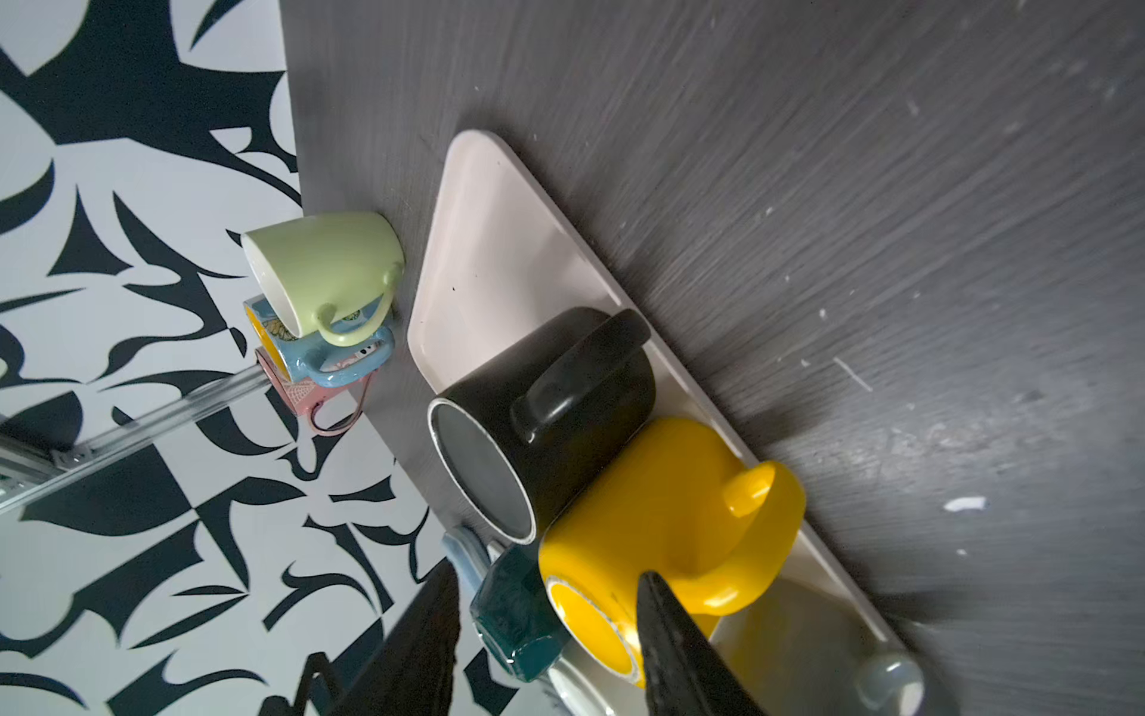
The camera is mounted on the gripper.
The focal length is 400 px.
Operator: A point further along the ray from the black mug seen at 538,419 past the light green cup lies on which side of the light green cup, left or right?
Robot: left
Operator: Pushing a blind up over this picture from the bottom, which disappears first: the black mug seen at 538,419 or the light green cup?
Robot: the black mug
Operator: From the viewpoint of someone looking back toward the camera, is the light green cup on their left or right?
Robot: right
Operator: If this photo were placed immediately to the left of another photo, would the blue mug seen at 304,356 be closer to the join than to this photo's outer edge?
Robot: no
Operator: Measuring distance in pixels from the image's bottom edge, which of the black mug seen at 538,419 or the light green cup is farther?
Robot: the light green cup
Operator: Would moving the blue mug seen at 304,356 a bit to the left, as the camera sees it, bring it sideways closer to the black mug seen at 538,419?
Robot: no
